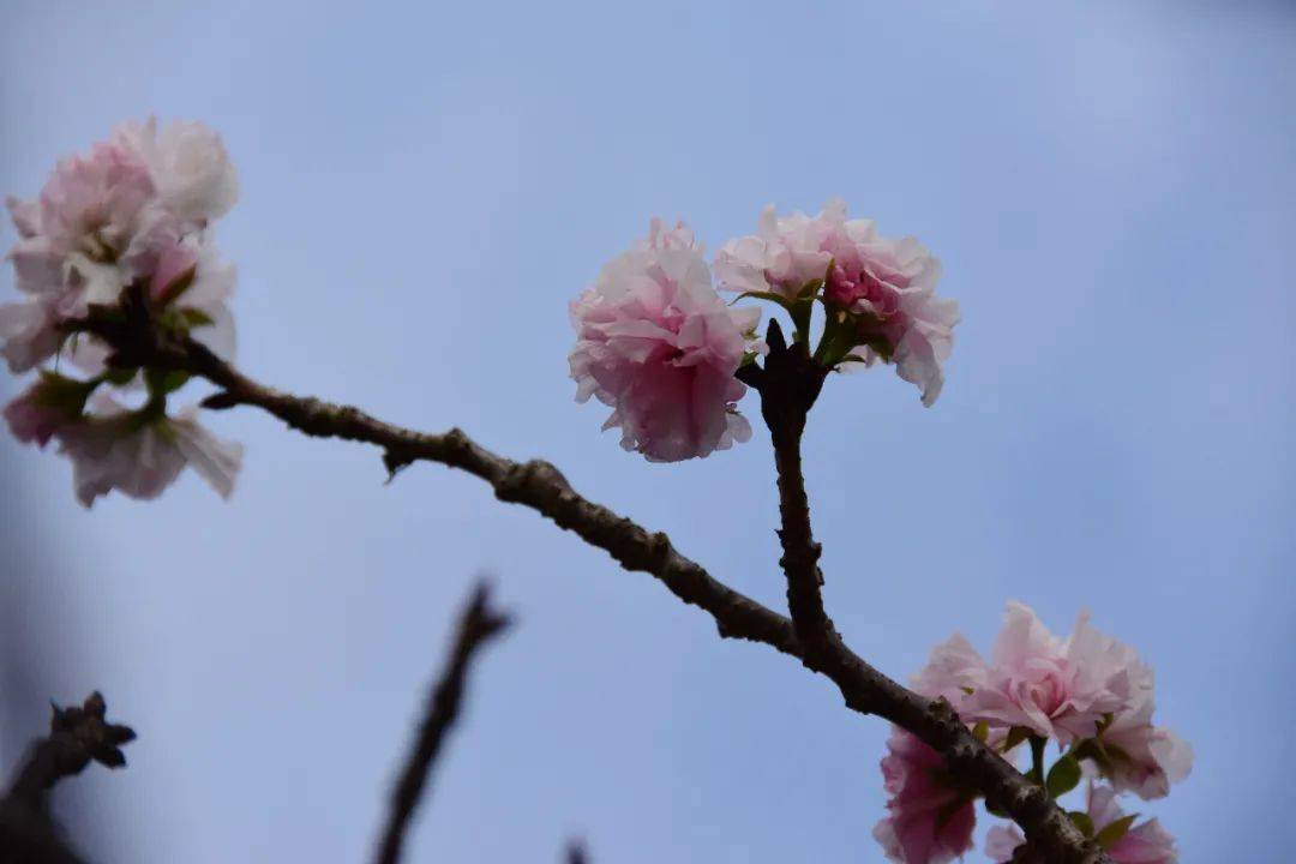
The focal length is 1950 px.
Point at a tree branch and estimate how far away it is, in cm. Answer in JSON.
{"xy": [787, 430], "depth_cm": 41.3}
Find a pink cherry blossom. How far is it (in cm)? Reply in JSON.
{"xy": [664, 349], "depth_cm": 41.3}
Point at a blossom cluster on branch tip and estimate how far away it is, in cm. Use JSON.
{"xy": [711, 341], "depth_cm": 40.9}
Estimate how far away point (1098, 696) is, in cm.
43.9
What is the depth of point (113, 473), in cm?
41.9
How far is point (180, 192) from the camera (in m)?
0.417
